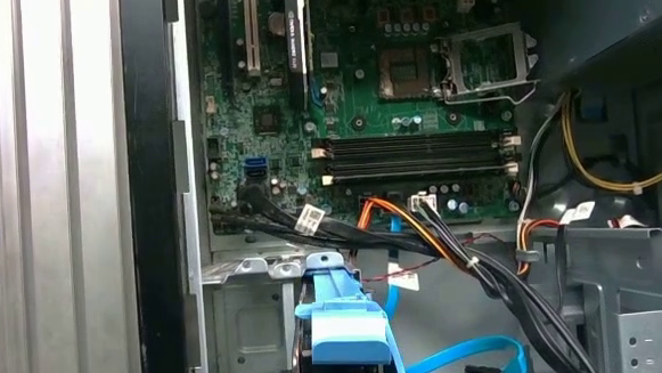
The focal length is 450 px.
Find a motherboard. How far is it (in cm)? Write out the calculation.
Location: (366, 62)
Edges: (202, 79), (528, 79)
Apparent size = 528 − 202 = 326 px
Actual size ≈ 24.7 cm
Distance from the camera = focal length × actual size / apparent size = 450 × 24.7 / 326 = 34.1 cm
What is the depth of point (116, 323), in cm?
36.3
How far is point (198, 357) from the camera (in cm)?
19.7
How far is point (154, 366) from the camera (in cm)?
19.0
